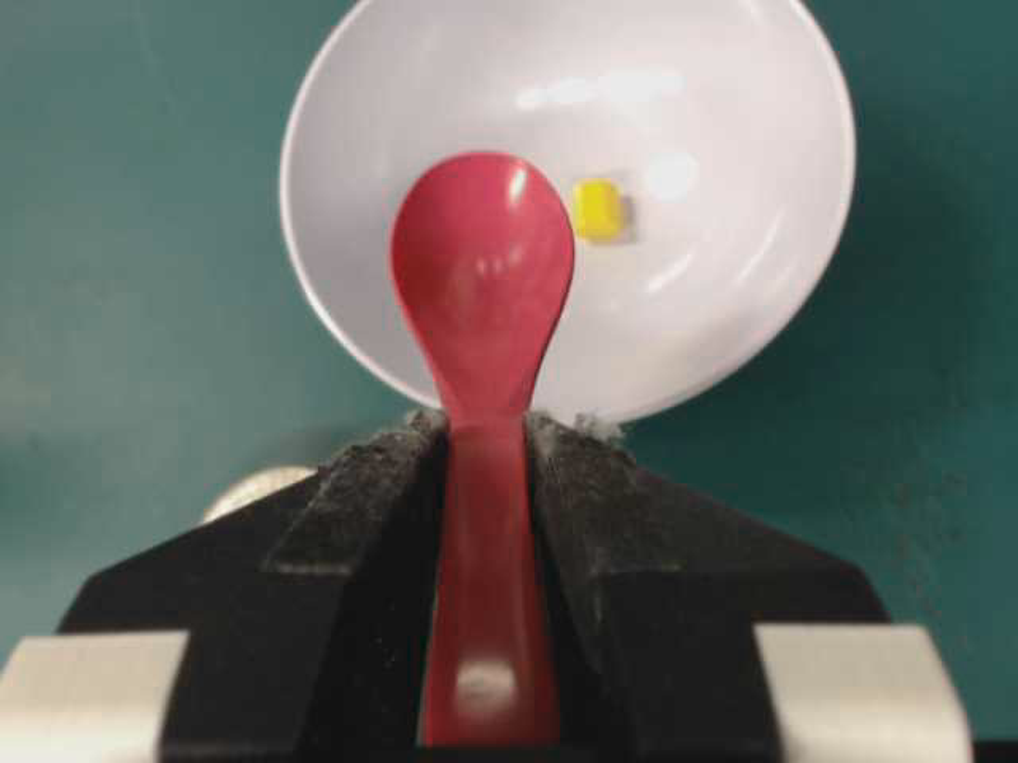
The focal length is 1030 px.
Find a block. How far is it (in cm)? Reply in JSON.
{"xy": [600, 207], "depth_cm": 31.9}
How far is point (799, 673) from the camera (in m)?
0.076
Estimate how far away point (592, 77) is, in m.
0.334
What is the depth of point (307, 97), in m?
0.296
